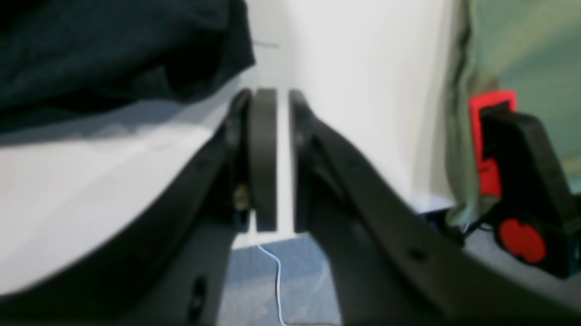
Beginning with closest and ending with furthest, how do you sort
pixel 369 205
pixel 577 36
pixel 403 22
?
pixel 369 205 → pixel 403 22 → pixel 577 36

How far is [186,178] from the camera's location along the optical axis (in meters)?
0.079

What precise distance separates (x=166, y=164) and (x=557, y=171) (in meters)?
0.180

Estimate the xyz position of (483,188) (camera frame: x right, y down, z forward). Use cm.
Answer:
(10.6, 1.4, 19.0)

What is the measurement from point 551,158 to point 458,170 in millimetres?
40

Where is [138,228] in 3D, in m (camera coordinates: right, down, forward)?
(-0.029, 0.012, 0.063)

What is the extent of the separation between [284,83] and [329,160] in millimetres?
75

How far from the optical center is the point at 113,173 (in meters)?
0.132

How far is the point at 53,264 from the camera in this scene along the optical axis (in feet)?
0.434

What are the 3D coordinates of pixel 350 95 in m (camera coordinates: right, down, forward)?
(0.028, -0.032, 0.161)

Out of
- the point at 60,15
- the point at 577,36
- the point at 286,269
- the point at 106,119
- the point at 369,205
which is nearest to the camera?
the point at 369,205

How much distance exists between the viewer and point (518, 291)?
54 mm

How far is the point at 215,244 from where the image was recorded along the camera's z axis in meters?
0.082

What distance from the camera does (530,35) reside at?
18.6 centimetres

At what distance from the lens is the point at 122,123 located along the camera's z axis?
5.11 inches

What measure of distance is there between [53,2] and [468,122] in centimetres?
18.3

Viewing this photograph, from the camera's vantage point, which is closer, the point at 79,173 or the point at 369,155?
the point at 79,173

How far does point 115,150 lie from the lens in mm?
131

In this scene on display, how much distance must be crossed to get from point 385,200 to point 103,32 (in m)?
0.095

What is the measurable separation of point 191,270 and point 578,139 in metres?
0.254

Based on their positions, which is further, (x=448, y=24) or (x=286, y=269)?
(x=286, y=269)

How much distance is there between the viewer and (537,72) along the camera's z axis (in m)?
0.195

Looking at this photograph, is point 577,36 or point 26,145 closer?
point 26,145
